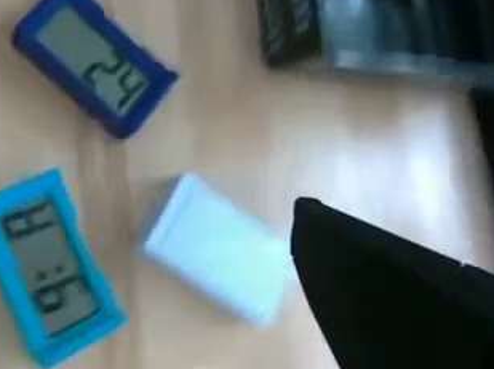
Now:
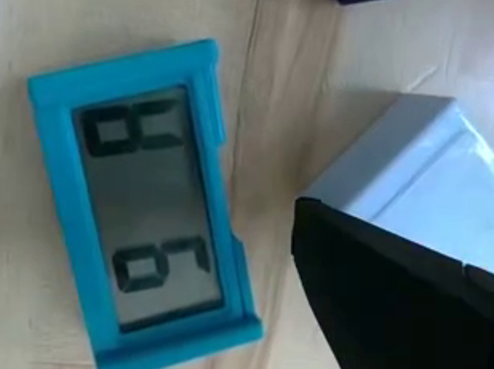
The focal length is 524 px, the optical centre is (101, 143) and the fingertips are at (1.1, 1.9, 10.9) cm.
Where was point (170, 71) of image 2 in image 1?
[42, 187]
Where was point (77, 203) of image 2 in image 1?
[8, 267]
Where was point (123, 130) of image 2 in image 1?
[24, 223]
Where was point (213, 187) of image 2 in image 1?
[79, 245]
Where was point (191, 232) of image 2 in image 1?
[71, 273]
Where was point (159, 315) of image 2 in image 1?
[66, 326]
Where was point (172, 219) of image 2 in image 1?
[59, 267]
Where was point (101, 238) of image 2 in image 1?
[25, 285]
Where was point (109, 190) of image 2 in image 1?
[23, 257]
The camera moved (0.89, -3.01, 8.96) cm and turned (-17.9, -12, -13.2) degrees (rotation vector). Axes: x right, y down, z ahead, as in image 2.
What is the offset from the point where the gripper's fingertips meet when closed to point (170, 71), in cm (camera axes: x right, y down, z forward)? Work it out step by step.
Match in image 1: (42, 187)
Lens distortion: small
Without the rotation = (42, 187) rotated by (17.9, 12, 13.2) degrees = (163, 20)
Disparity in y = 20 - 71 = -51 px
Pixels from centre = 20 - 143 = -123 px
Depth = (focal length * move down - pixels from centre * move ahead) / disparity = (524 * (-3.01) - (-123) * 8.96) / (-51) = (-1577.24 - (-1102.08)) / (-51) = -475.16 / (-51) = 9.3 cm
Right of the camera = (x - centre x) * depth / focal length = (170 - 101) * 9.3 / 524 = 1.2 cm
Down from the camera = (y - centre y) * depth / focal length = (71 - 143) * 9.3 / 524 = -1.3 cm
Offset = (right, down, depth) - fingertips = (1.2, -1.3, 9.3) - (1.1, 1.9, 10.9) = (0.1, -3.2, -1.6) cm
Between the fingers? no
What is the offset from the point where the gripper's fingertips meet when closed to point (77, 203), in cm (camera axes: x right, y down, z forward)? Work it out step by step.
Match in image 1: (8, 267)
Lens distortion: small
Without the rotation = (8, 267) rotated by (17.9, 12, 13.2) degrees = (113, 90)
Disparity in y = 90 - 203 = -113 px
Pixels from centre = 90 - 143 = -53 px
Depth = (focal length * move down - pixels from centre * move ahead) / disparity = (524 * (-3.01) - (-53) * 8.96) / (-113) = (-1577.24 - (-474.88)) / (-113) = -1102.36 / (-113) = 9.8 cm
Right of the camera = (x - centre x) * depth / focal length = (77 - 101) * 9.8 / 524 = -0.4 cm
Down from the camera = (y - centre y) * depth / focal length = (203 - 143) * 9.8 / 524 = 1.1 cm
Offset = (right, down, depth) - fingertips = (-0.4, 1.1, 9.8) - (1.1, 1.9, 10.9) = (-1.5, -0.8, -1.1) cm
Between the fingers? maybe
